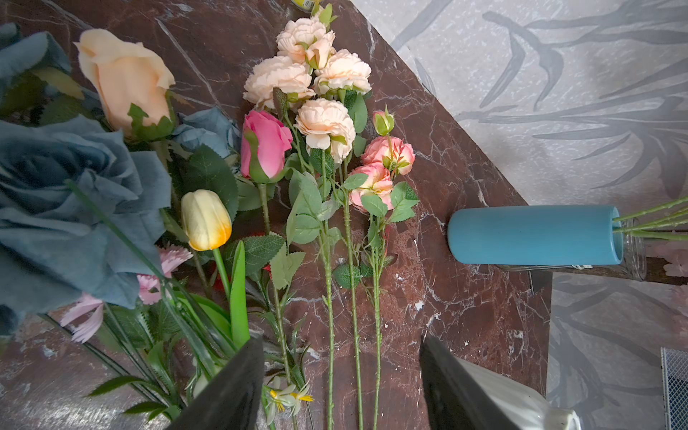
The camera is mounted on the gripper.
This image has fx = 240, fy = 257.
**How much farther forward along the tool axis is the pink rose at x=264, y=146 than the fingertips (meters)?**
approximately 0.148 m

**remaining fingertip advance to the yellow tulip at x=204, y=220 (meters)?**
approximately 0.094 m

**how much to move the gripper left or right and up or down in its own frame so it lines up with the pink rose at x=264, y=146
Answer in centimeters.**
6.7 cm left, 4.3 cm up

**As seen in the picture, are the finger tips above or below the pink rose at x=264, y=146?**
below

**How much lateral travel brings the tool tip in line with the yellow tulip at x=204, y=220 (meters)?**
0.102 m left

